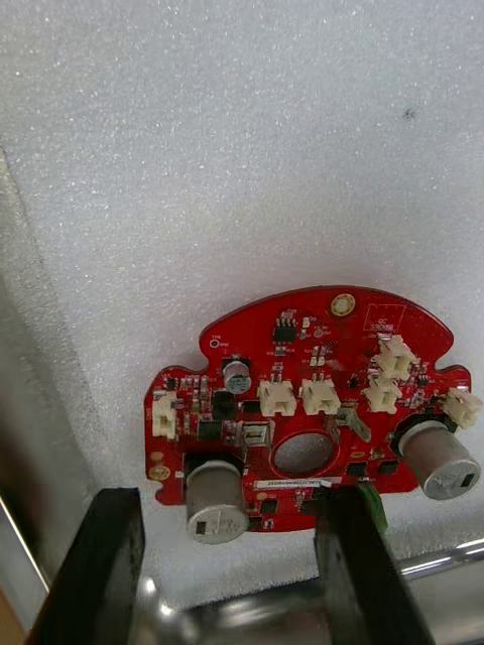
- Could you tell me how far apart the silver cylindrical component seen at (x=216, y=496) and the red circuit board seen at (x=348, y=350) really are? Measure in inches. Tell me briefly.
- ~2 in
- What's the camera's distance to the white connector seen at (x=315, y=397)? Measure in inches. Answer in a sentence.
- Its depth is about 4 in.
